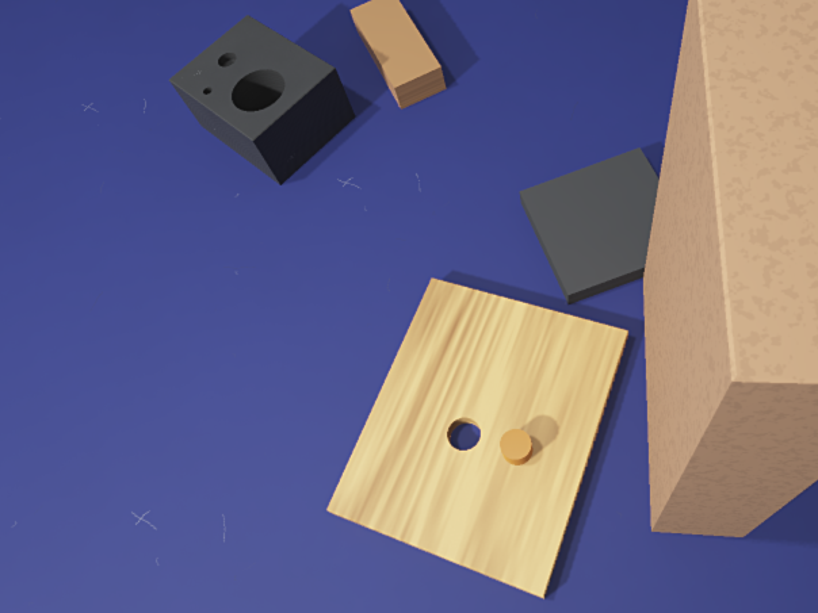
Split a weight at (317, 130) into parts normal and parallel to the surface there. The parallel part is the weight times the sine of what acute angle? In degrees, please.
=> 90
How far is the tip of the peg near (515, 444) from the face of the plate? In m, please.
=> 0.01
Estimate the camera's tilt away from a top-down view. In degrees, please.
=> 31
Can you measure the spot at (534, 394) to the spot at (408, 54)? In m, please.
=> 0.22
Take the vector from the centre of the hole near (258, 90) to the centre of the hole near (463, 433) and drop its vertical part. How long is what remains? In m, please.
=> 0.22
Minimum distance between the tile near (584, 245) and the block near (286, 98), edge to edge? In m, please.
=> 0.12
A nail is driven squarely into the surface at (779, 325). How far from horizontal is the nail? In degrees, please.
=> 90
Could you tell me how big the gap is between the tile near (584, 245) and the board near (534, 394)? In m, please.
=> 0.01
